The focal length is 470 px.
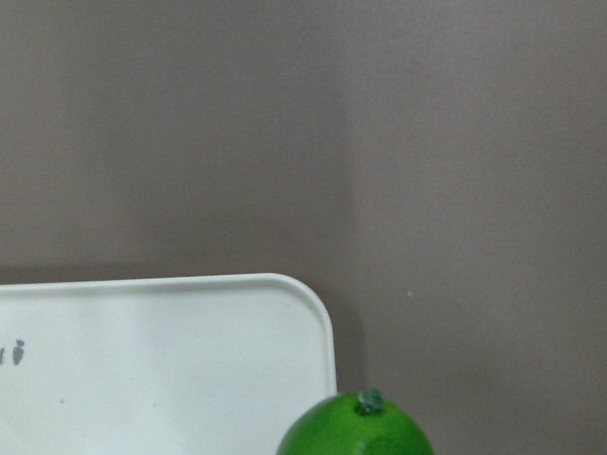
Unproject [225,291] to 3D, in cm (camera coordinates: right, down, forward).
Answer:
(-4.4, 3.6, 26.5)

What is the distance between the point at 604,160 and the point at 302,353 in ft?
0.623

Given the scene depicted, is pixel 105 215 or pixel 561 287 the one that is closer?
pixel 561 287

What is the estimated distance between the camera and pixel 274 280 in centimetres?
25.2

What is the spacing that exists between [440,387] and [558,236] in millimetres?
104

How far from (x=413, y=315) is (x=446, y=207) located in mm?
62

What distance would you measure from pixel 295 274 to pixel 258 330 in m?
0.039

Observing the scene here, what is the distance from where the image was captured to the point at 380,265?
0.256 m

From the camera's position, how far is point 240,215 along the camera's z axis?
0.261 m

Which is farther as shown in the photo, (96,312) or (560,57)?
(96,312)

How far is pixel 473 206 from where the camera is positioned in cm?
24.7

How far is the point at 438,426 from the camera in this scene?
0.864 feet

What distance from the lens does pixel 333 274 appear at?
0.851ft

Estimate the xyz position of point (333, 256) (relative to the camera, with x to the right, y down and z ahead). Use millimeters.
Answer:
(17, 16, 258)

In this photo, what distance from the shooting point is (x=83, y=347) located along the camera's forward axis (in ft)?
0.916

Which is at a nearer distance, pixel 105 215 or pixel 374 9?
pixel 374 9

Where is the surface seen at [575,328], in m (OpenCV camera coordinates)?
(0.147, 0.055, 0.249)

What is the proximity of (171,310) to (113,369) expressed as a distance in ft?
0.174

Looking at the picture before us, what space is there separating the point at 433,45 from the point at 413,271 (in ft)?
0.389

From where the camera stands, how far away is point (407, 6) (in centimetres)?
23.8

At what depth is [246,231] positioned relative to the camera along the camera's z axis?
26.2 centimetres
